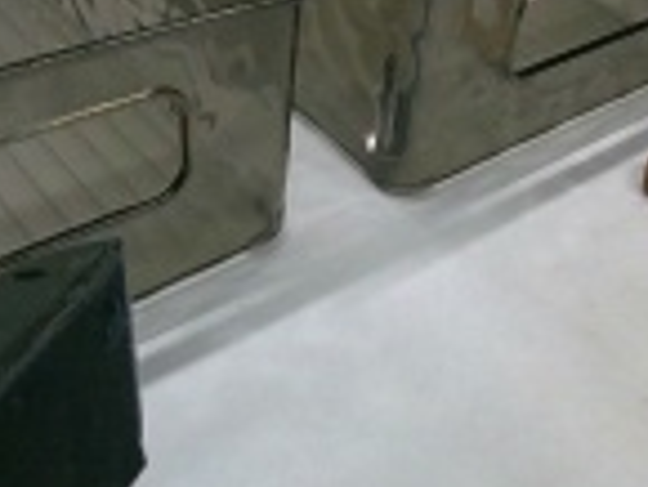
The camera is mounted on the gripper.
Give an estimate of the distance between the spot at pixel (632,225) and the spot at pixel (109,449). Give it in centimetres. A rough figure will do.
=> About 22 cm.
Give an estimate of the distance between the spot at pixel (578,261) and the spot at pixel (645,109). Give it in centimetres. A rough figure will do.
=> About 9 cm.
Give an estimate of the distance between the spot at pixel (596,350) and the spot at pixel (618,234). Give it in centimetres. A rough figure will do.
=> About 5 cm.
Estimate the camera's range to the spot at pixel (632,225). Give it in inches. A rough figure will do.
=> Around 11 in.
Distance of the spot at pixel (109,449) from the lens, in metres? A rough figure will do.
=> 0.09 m, roughly.
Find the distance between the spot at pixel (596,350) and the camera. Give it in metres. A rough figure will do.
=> The camera is 0.25 m from the spot at pixel (596,350).
